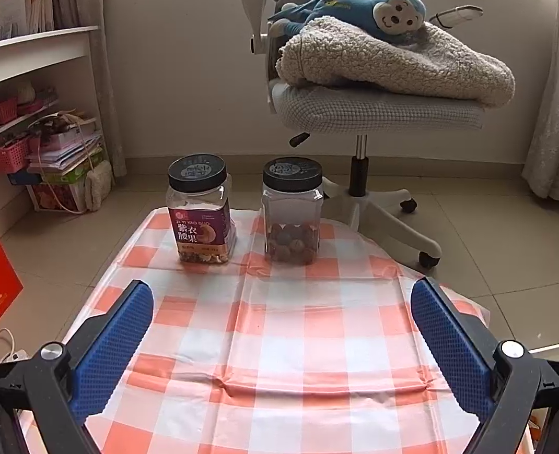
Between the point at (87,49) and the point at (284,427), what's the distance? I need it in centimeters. 145.2
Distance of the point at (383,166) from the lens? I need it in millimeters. 1402
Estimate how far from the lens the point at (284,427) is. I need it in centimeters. 31.8
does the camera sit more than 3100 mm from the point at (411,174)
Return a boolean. False
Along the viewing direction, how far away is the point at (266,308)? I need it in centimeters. 47.2
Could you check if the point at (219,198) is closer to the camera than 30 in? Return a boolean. True
